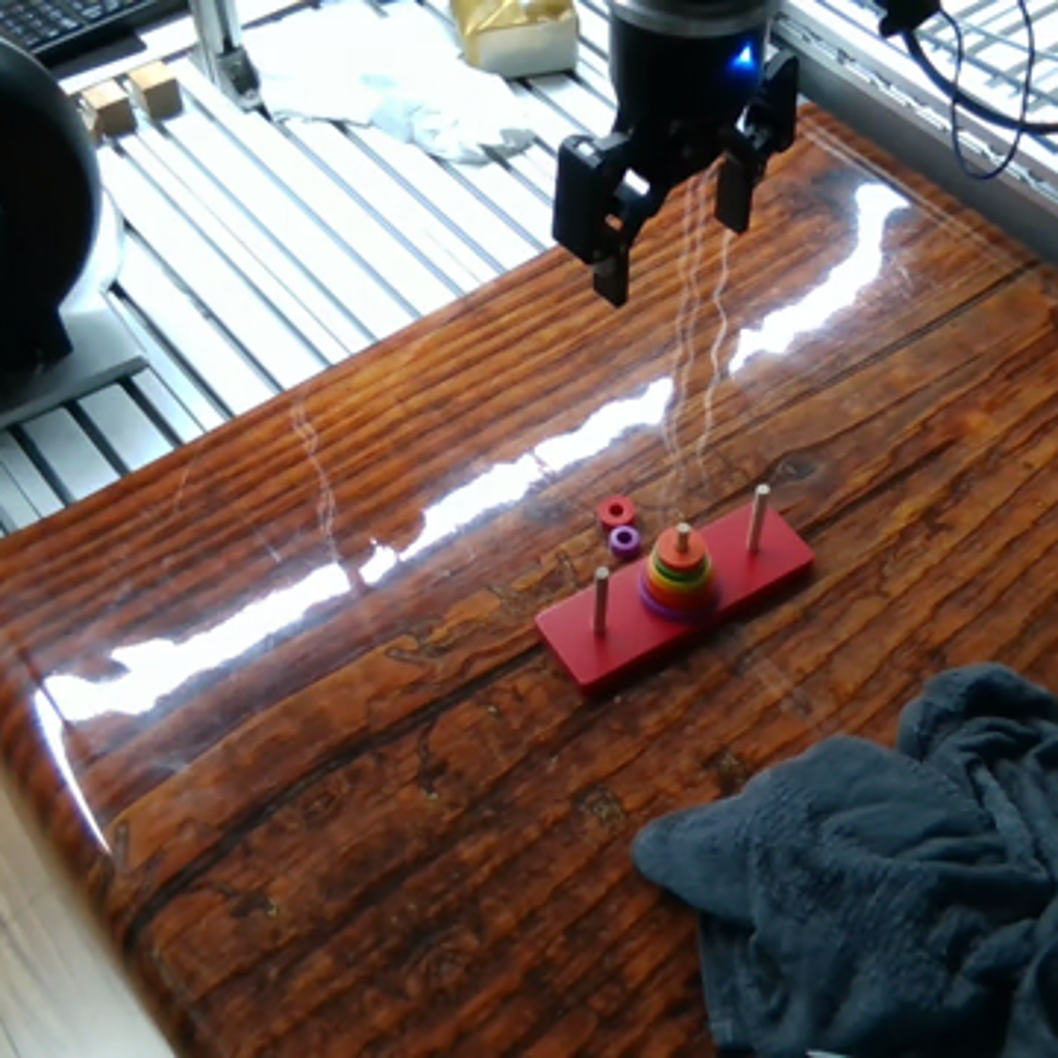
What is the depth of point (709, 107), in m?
0.630
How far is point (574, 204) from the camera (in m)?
0.658
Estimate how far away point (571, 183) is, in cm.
65.5
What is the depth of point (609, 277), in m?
0.706
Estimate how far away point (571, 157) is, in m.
0.645
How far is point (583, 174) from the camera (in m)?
0.643
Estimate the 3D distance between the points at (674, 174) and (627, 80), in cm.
5.7
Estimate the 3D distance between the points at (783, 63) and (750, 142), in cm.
4.2
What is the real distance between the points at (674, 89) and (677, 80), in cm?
0.5
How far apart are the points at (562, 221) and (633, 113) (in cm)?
6.5
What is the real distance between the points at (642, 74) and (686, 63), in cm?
2.4
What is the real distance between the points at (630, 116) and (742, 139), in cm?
7.4
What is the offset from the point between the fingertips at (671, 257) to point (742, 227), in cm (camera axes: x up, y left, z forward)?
1.8, -3.9, 1.0
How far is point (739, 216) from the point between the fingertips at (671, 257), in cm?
4.5
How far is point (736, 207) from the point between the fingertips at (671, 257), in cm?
4.6
